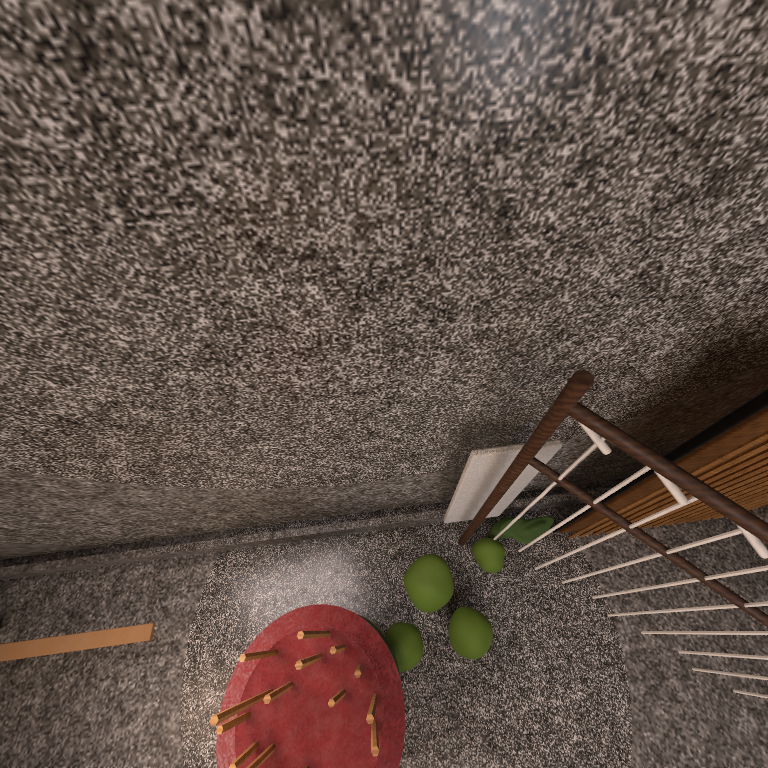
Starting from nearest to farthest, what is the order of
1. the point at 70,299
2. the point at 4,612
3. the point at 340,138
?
the point at 340,138 < the point at 70,299 < the point at 4,612

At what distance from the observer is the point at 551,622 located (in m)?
1.859

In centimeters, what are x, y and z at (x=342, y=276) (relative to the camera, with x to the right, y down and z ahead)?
(-8.8, -22.7, 73.6)

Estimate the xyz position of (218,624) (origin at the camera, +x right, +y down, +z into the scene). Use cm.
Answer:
(-90.5, 131.5, 190.9)

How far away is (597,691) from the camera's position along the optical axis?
1697 millimetres

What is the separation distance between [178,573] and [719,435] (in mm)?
2625

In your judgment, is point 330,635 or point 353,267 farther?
point 330,635

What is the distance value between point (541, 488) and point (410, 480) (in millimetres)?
988

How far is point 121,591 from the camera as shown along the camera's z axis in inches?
79.41

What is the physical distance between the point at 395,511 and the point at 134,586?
1.578 metres

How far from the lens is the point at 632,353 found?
3.613 feet

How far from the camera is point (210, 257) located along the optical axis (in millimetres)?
665

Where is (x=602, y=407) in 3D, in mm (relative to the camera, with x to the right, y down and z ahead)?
(871, 94, 1391)

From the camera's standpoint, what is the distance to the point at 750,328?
106.5 cm

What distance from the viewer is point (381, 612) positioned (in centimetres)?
191.2

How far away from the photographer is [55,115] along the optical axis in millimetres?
470

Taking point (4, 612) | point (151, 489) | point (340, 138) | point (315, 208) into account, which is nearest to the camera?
point (340, 138)

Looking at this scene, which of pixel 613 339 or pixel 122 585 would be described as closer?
pixel 613 339

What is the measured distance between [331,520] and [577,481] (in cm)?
157.9

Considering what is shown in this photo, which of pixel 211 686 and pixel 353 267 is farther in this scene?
pixel 211 686

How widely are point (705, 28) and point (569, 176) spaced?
0.214 meters

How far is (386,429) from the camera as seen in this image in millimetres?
1329

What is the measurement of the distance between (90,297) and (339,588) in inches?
74.09
